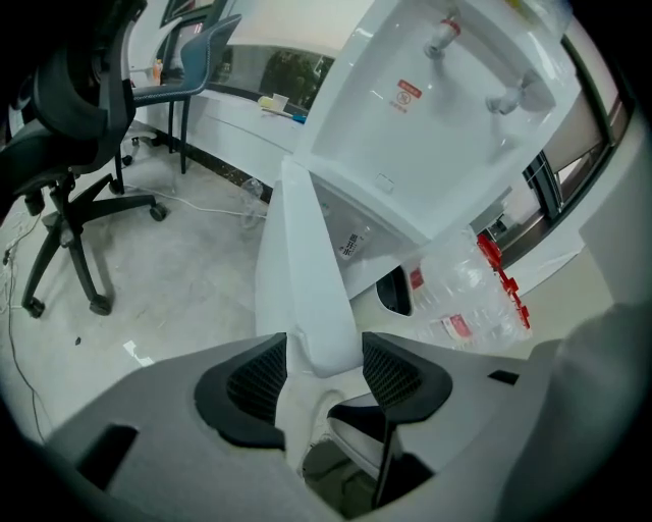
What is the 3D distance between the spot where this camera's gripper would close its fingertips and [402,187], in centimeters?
23.8

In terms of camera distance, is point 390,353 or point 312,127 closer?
point 390,353

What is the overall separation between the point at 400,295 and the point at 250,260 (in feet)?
1.90

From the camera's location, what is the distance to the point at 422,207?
23.4 cm

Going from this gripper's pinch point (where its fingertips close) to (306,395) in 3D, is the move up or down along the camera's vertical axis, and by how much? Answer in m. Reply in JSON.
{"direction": "down", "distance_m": 0.353}

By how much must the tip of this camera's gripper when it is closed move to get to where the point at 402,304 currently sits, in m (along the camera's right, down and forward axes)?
(0.277, 0.119, 0.406)

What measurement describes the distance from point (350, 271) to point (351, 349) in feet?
1.26

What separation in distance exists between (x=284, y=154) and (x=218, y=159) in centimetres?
41.7

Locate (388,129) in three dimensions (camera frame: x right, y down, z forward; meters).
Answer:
(0.093, -0.187, 0.177)

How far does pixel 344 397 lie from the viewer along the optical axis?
39.6 centimetres

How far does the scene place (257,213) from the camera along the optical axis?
24.04 inches

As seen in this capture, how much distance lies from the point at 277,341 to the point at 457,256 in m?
0.58

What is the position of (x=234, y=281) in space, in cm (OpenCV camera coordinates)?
(-29.7, 8.1, 46.1)

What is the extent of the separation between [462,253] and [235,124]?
104.3 cm

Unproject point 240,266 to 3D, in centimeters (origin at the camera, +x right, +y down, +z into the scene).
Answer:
(-29.4, 3.2, 49.9)

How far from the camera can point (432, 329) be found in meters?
0.61

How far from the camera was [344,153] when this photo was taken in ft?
0.72

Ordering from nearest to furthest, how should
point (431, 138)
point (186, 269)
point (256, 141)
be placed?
1. point (431, 138)
2. point (186, 269)
3. point (256, 141)

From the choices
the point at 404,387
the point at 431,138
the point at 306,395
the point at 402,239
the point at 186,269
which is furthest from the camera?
the point at 186,269

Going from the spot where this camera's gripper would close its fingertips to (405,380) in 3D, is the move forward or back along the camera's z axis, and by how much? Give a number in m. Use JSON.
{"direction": "back", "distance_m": 0.047}

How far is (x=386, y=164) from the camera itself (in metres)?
0.21

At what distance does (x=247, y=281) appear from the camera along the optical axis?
1.579 feet

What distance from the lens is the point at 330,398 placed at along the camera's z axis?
38.1 centimetres

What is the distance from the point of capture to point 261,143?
54.5cm

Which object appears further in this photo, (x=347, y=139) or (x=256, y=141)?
(x=256, y=141)

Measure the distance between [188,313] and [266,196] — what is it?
60.0cm
